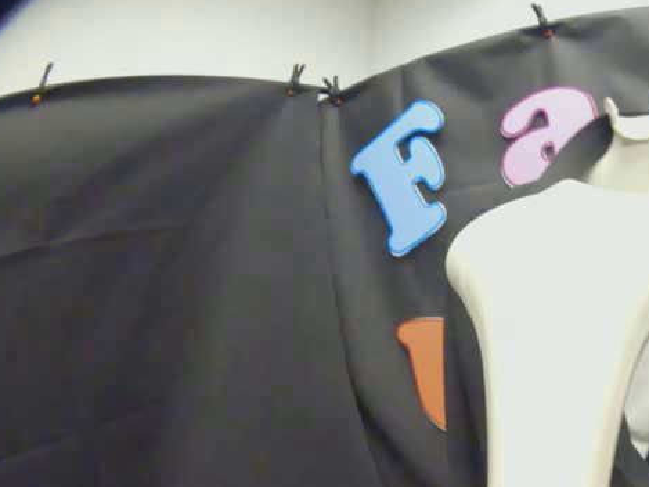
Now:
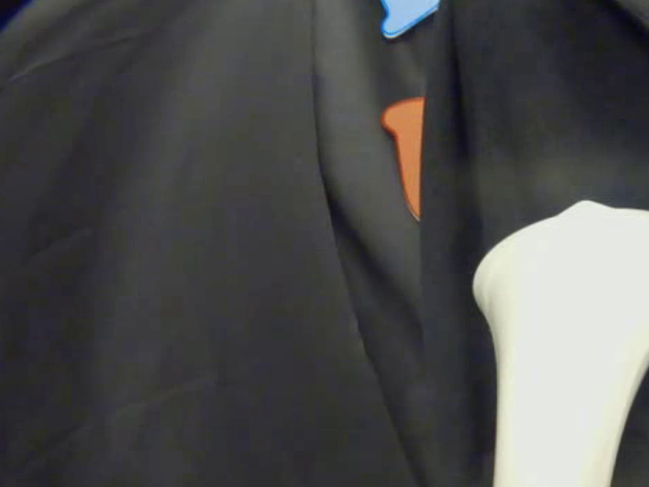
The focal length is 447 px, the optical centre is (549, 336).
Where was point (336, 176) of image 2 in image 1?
[362, 378]
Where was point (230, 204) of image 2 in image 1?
[275, 399]
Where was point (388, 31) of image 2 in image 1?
[393, 248]
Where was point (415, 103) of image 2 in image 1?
[424, 326]
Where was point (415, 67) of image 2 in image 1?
[419, 285]
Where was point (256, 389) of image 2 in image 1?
out of view
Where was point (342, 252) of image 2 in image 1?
[370, 440]
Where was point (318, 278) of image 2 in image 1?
[352, 462]
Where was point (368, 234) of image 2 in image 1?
[393, 429]
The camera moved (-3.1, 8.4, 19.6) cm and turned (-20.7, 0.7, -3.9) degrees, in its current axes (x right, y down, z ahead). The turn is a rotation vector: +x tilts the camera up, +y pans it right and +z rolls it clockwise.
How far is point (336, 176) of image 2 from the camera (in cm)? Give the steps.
In image 1: (362, 378)
Lens distortion: too large to triangulate
Depth by eye ≈ 70.8 cm
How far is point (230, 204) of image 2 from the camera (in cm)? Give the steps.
In image 1: (275, 399)
Lens distortion: too large to triangulate
Depth by eye ≈ 57.9 cm
